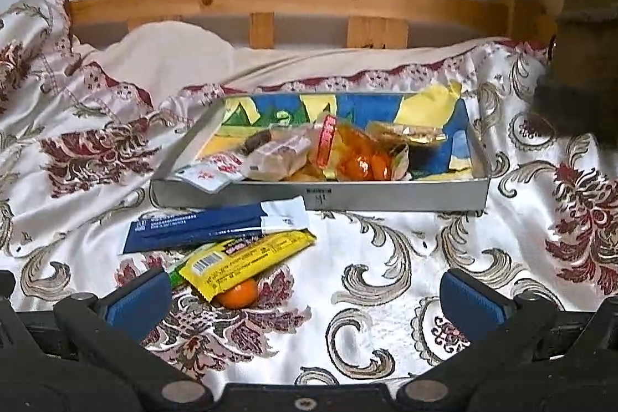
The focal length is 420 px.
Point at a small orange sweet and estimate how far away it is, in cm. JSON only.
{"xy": [239, 293], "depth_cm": 30.5}
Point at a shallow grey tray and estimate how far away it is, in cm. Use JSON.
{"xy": [401, 196], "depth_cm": 38.1}
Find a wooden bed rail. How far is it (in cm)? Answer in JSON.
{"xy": [290, 4], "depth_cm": 72.5}
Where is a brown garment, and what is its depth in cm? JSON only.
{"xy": [606, 1], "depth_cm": 32.8}
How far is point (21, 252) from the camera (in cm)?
32.3
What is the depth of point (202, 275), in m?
0.304
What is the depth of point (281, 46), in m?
0.766
